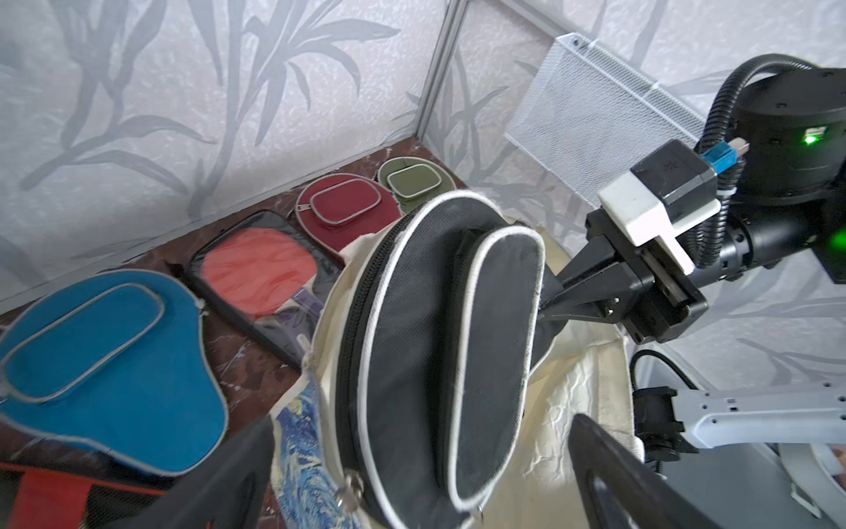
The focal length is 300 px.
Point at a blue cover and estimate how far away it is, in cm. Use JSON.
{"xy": [105, 366], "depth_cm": 35.4}
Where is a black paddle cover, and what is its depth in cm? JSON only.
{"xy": [435, 320], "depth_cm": 14.2}
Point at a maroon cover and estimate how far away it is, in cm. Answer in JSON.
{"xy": [344, 211], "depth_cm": 57.2}
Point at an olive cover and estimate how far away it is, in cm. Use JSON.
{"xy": [411, 176], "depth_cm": 72.4}
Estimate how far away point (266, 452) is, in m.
0.09
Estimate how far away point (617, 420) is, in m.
0.28
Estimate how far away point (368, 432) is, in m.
0.12
